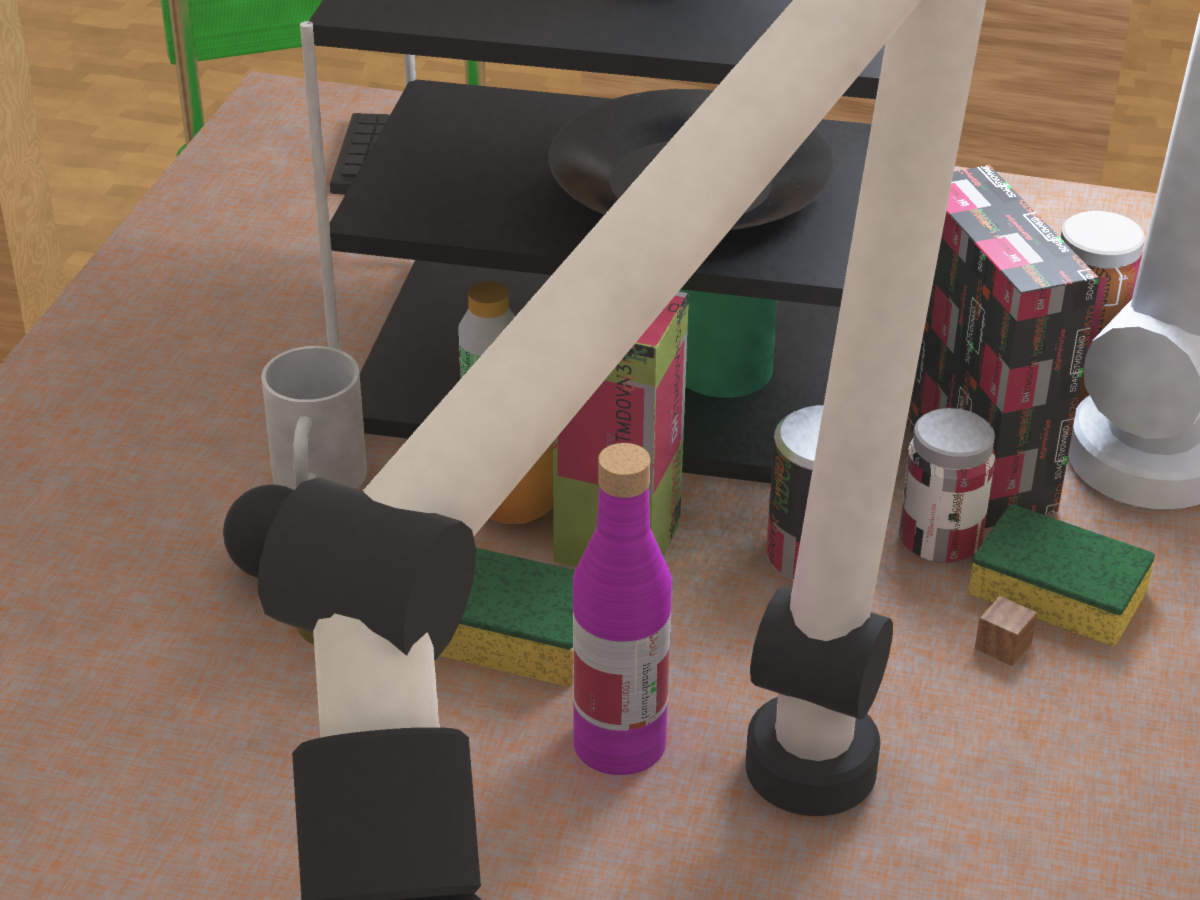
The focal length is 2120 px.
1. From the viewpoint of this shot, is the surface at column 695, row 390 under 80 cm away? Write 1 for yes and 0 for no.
0
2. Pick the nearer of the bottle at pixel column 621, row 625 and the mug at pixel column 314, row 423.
bottle
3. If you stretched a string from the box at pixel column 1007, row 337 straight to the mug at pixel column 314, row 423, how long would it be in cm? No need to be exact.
49
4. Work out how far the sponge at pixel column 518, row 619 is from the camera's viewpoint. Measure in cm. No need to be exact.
140
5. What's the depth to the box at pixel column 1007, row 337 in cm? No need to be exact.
145
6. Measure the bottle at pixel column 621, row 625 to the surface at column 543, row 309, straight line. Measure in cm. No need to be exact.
38
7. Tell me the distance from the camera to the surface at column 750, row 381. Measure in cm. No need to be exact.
164
